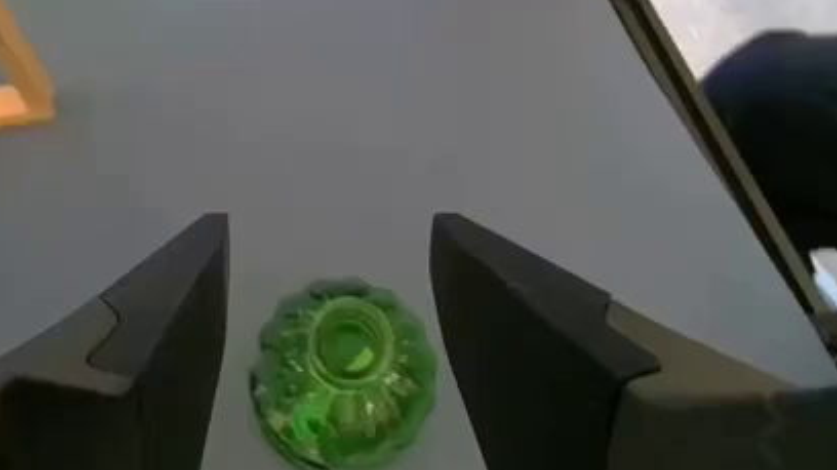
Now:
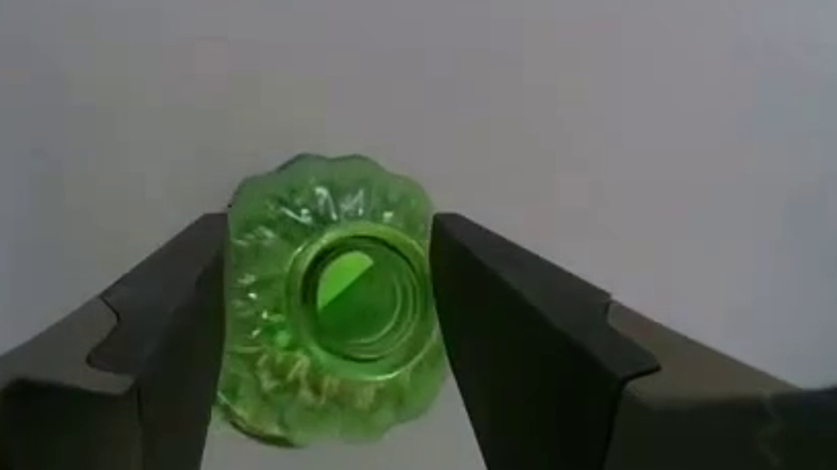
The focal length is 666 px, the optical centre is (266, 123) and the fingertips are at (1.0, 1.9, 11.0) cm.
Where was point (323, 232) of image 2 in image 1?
[325, 303]
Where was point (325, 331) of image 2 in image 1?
[332, 366]
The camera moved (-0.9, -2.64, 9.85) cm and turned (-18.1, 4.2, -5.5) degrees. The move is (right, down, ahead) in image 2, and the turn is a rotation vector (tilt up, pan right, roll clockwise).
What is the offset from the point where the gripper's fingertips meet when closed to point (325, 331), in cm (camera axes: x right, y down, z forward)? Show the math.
In image 1: (332, 366)
Lens distortion: small
Without the rotation = (332, 366) rotated by (18.1, -4.2, 5.5) degrees = (268, 148)
Parallax in y = 148 - 331 = -183 px
Pixels from centre = 148 - 123 = 25 px
Depth = (focal length · move down - pixels from centre · move ahead) / parallax = (666 · (-2.64) - 25 · 9.85) / (-183) = (-1758.24 - 246.25) / (-183) = -2004.49 / (-183) = 11.0 cm
Right of the camera = (x - centre x) · depth / focal length = (325 - 266) · 11.0 / 666 = 1.0 cm
Down from the camera = (y - centre y) · depth / focal length = (331 - 123) · 11.0 / 666 = 3.4 cm
From the fingertips = (right, down, depth) - fingertips = (1.0, 3.4, 11.0) - (1.0, 1.9, 11.0) = (0.0, 1.5, 0.0) cm
Between the fingers? maybe
